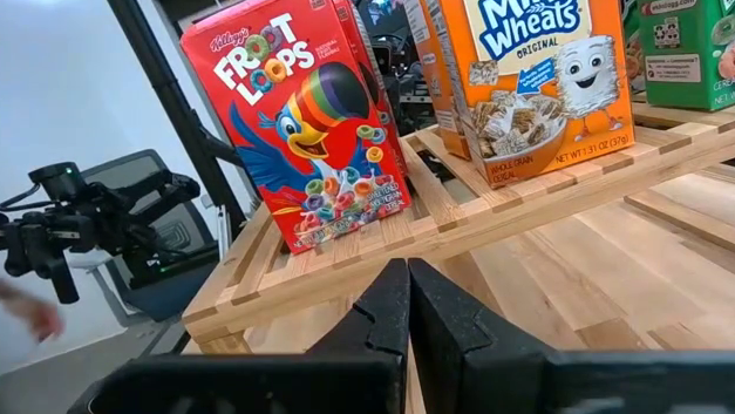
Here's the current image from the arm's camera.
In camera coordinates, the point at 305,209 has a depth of 20.3 centimetres.
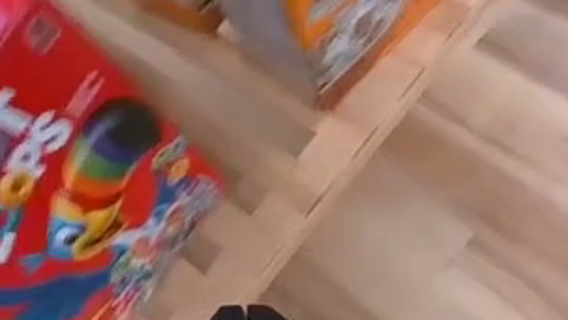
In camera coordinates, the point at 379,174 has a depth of 39.6 centimetres.
